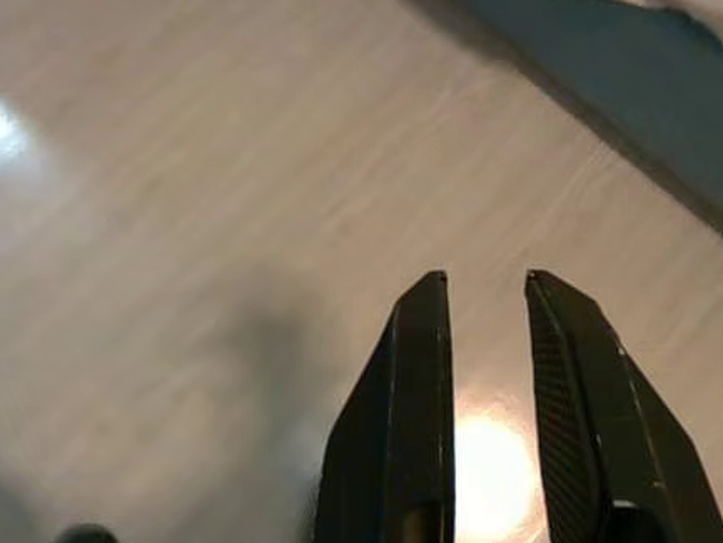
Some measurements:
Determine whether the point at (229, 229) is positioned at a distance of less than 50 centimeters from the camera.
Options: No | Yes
No

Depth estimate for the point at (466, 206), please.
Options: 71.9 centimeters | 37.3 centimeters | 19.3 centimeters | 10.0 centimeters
71.9 centimeters

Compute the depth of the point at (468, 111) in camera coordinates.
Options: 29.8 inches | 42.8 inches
29.8 inches

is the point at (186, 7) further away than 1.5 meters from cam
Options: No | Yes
No

